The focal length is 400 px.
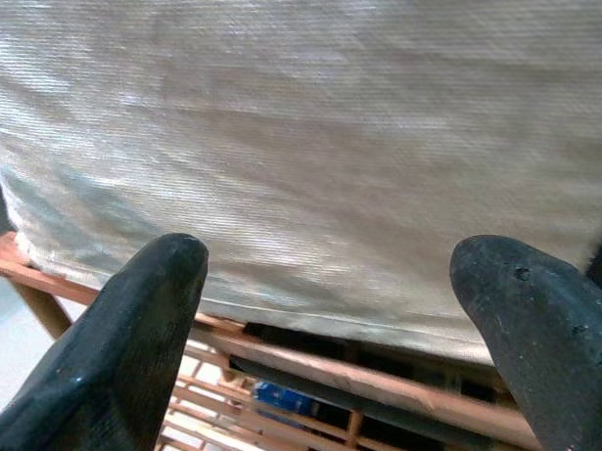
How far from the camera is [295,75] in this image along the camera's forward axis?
0.120 metres

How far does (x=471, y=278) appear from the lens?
9.3 cm

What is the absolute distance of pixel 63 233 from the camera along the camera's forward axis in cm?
24.4

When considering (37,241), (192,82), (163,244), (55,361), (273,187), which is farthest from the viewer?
(37,241)

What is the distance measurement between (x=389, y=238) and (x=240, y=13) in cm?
9.9

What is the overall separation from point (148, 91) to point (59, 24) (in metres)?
0.037

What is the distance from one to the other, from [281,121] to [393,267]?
8.5 cm

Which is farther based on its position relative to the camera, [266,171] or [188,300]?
[266,171]

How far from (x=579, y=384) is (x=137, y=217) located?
194 mm

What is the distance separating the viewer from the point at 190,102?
0.471 feet

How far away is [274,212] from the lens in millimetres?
174

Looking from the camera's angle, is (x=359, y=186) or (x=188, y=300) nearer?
(x=188, y=300)

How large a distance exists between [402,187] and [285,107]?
0.161 ft

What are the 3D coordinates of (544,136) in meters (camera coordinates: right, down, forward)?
(0.070, -0.026, 0.112)

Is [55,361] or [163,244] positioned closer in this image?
[55,361]

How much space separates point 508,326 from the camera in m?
0.080

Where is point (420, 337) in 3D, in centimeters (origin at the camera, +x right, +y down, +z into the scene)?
(6.1, 5.7, 20.0)

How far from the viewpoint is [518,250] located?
0.081 metres

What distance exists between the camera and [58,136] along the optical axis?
18.4 centimetres

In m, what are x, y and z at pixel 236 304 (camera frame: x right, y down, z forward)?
(-0.040, 0.048, 0.240)

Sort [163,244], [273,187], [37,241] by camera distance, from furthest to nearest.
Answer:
[37,241]
[273,187]
[163,244]

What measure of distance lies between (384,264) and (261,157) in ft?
0.244

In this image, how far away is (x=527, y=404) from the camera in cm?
7.7
